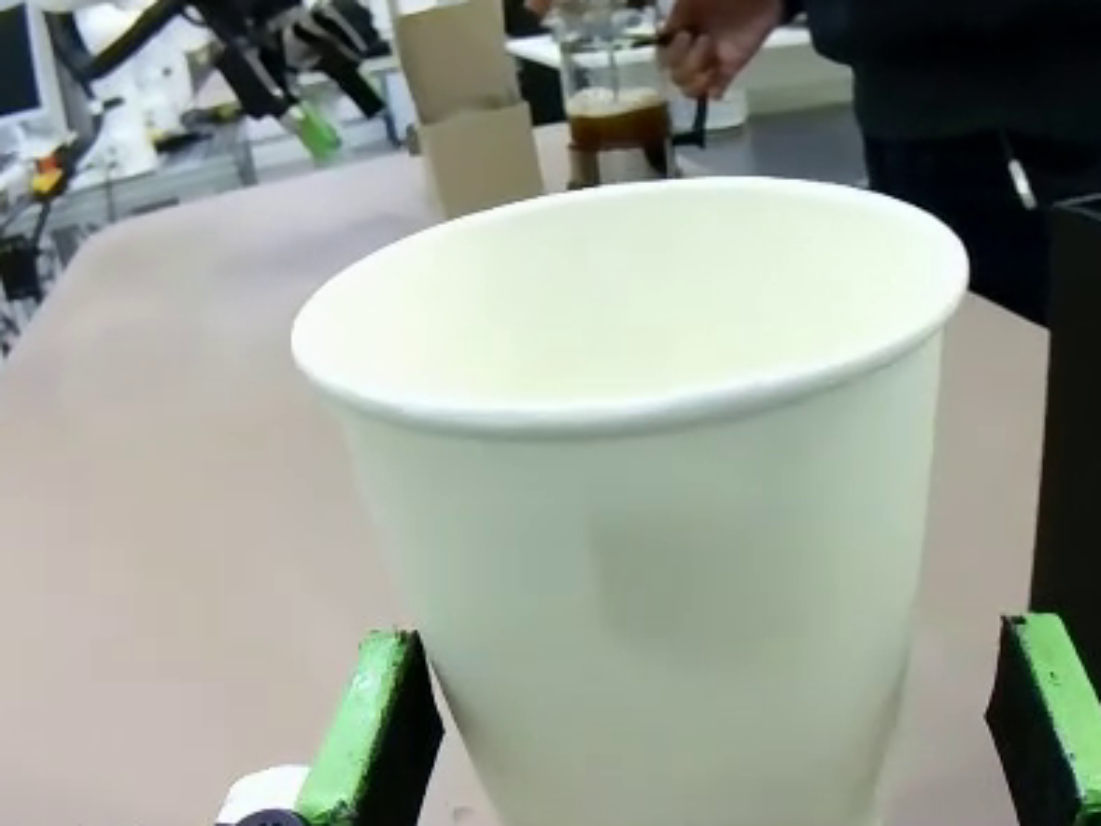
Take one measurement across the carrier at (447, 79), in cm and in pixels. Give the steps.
True span ≈ 9.0 cm
Opposite edges: (410, 88), (514, 65)
Span in pixels = √((514 − 410)² + (88 − 65)²) = 107 px
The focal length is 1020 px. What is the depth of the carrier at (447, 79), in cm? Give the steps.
Depth = focal length × true span / span in pixels = 1020 × 9.0 / 107 = 85.8 cm
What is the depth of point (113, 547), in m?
0.397
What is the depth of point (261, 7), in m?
0.667
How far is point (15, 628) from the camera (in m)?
0.344
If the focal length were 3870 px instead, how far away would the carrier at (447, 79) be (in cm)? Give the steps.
Depth = focal length × true span / span in pixels = 3870 × 9.0 / 107 = 325.5 cm
